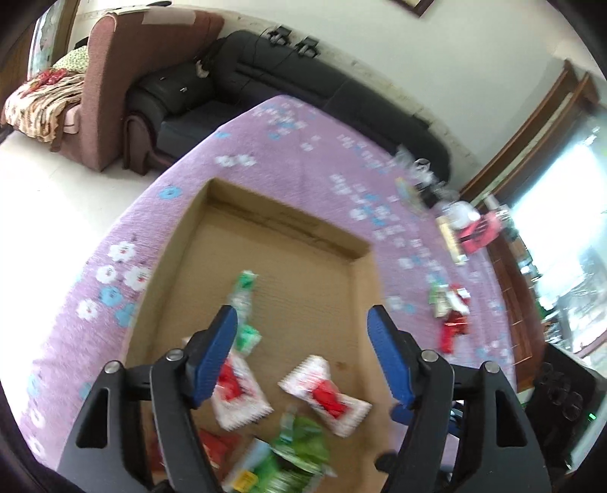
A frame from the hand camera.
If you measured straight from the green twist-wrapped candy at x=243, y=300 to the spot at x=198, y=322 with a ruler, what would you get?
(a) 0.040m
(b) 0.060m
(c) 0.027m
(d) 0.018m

a

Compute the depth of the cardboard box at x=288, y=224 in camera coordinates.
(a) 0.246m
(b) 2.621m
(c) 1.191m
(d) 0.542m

a

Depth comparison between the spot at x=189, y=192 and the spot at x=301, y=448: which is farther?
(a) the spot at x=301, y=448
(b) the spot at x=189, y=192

b

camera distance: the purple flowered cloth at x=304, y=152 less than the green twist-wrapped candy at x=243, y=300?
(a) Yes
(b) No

b

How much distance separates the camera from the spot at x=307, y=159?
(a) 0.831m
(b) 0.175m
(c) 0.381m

c

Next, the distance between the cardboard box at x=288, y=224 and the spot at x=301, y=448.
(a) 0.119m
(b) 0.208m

b

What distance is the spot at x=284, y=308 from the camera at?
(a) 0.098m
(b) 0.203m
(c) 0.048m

b

